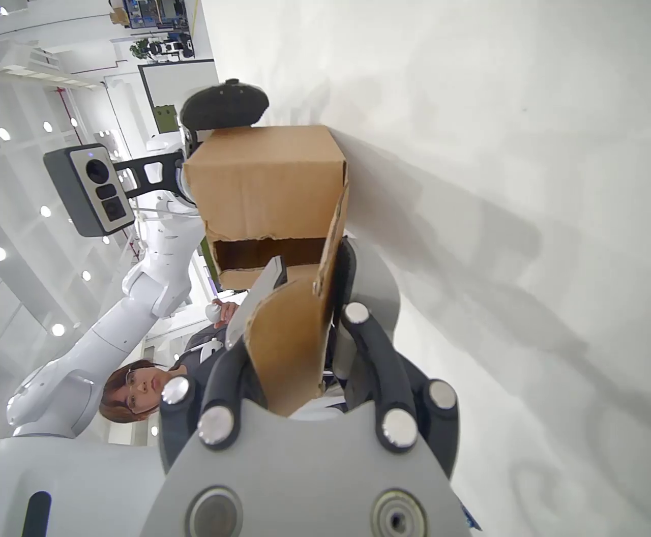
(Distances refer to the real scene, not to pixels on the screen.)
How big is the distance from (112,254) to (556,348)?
7628mm

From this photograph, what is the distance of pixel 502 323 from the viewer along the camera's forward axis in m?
0.10

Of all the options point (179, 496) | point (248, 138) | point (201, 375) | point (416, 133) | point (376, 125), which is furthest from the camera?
point (248, 138)

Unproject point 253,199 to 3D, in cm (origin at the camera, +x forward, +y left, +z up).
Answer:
(12.9, 3.3, 3.1)

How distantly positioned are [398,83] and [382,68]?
0.045ft

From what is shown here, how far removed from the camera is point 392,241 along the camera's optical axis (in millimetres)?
149

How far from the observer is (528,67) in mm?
62

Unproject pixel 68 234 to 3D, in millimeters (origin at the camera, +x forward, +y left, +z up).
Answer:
(4728, 5034, 461)

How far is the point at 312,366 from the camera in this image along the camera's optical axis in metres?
0.09

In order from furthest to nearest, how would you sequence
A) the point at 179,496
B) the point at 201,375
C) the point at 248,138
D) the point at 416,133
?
the point at 248,138 > the point at 416,133 > the point at 201,375 > the point at 179,496

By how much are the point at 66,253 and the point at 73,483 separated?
6348mm

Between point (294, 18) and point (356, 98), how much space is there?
9.4 cm

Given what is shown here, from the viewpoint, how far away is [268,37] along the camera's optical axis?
211mm

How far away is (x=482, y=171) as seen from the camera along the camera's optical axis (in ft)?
0.28

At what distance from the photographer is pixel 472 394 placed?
12.4 centimetres

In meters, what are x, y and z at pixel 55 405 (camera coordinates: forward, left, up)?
(0.384, 0.454, -0.261)

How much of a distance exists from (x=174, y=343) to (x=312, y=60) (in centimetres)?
636.2

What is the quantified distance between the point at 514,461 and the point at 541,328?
8.3cm

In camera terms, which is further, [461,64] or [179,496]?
[461,64]

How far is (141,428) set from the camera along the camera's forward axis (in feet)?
13.24

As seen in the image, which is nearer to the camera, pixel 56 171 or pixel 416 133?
pixel 416 133

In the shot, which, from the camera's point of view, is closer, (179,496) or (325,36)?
(179,496)

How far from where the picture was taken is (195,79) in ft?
4.47
